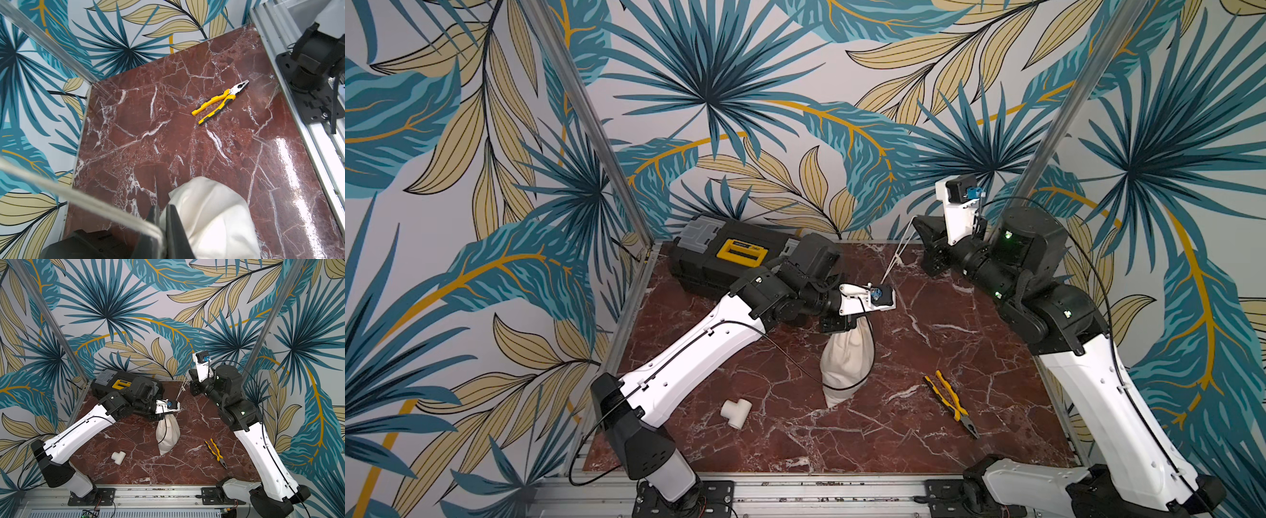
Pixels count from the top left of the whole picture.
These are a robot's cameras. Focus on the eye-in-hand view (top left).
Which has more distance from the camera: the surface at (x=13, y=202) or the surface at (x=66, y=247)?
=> The surface at (x=13, y=202) is more distant.
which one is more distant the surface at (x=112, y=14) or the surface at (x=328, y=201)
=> the surface at (x=112, y=14)
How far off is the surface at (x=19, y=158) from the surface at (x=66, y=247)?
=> Best guess: 31.9 centimeters.
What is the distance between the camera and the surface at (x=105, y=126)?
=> I'd estimate 56.3 centimeters.
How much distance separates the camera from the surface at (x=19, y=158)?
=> Approximately 40.9 centimeters.
